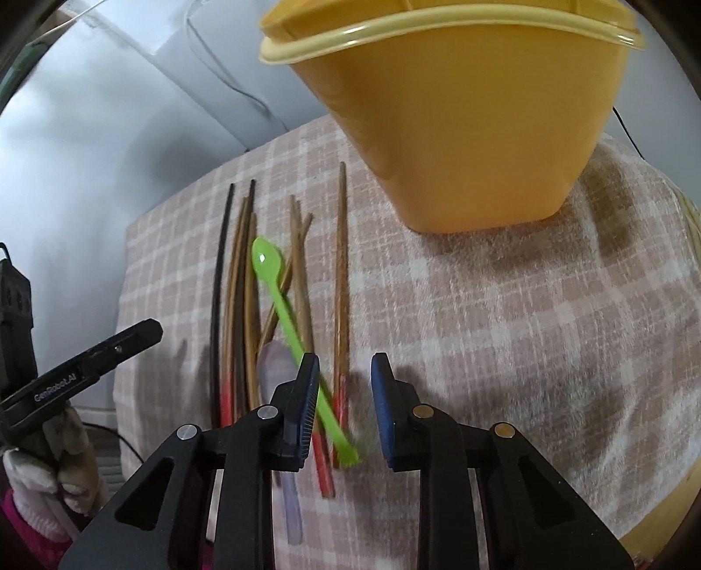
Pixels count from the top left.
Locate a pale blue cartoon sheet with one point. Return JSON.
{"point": null}

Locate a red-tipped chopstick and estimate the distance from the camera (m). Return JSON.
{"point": [342, 280], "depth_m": 0.169}

